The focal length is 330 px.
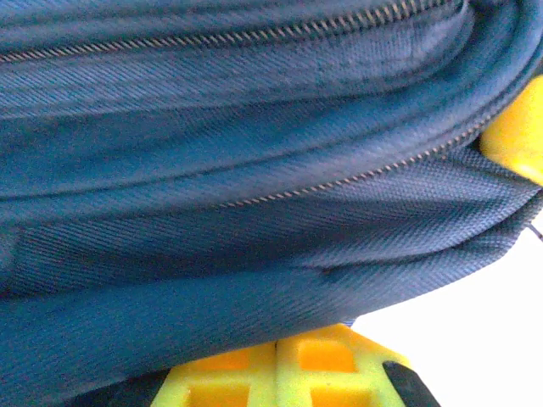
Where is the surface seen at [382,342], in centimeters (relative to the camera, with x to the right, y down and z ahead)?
(8.2, 10.2, 24.2)

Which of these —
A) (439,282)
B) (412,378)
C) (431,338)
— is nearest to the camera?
(412,378)

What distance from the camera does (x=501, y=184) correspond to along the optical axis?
0.081 metres

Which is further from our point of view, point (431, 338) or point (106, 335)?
point (431, 338)

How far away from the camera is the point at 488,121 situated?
7.4 centimetres

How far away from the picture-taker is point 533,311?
11.39 inches

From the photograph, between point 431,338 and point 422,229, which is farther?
point 431,338

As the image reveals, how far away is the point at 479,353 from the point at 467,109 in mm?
271

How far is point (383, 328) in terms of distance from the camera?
243mm

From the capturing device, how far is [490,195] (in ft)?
0.270

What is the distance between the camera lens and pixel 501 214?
8.2 cm

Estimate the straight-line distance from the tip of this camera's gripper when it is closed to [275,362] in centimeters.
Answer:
3.1

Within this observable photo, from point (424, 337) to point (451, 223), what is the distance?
211 mm

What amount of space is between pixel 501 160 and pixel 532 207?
16mm

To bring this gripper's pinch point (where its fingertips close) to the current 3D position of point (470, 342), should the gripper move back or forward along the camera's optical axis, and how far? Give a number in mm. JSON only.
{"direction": "forward", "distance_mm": 172}

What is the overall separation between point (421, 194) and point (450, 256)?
17 millimetres

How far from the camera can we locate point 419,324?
0.830 ft

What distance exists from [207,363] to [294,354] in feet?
0.055

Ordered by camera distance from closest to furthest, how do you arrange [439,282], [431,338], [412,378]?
[412,378], [439,282], [431,338]

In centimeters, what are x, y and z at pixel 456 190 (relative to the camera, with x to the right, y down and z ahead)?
(4.7, -0.3, 8.2)

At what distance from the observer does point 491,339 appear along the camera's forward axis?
27.1 centimetres

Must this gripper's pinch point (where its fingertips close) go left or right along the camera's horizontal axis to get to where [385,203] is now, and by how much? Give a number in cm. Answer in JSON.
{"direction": "right", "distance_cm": 2.7}

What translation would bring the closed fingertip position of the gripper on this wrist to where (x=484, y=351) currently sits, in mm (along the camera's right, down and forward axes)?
(173, 87, 174)

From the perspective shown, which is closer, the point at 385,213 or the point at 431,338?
the point at 385,213

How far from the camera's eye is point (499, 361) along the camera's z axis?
0.270 metres

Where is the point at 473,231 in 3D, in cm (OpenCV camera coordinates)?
(5.0, 0.7, 8.1)
